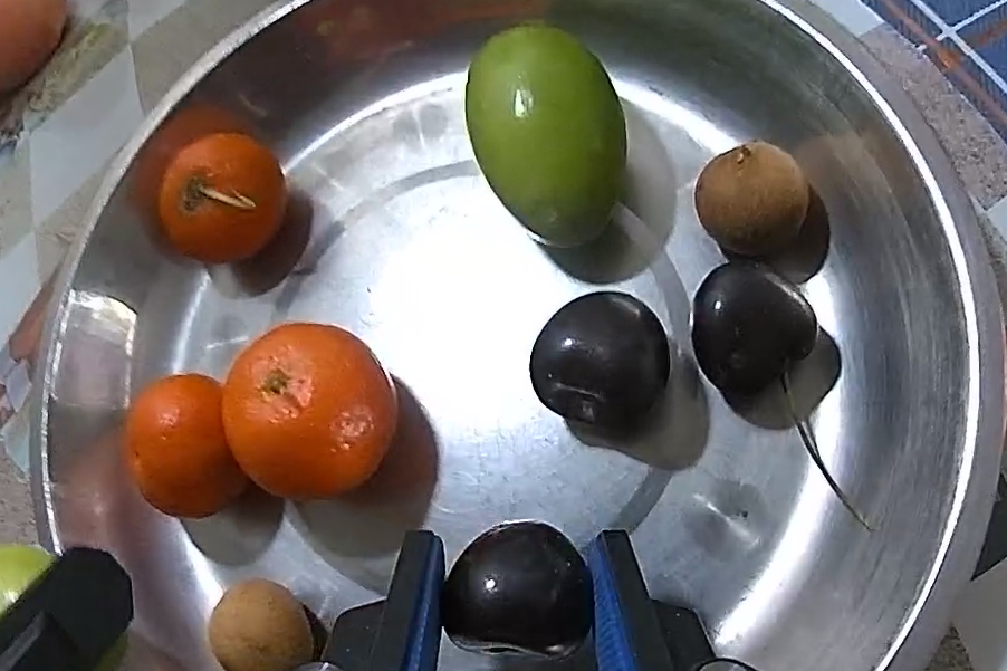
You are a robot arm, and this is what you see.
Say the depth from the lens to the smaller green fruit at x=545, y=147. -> ~14.0 cm
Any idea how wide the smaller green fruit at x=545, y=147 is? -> ~3.4 cm
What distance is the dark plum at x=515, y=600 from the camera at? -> ~10.9 cm
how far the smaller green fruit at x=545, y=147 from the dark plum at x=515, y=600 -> ~9.1 cm
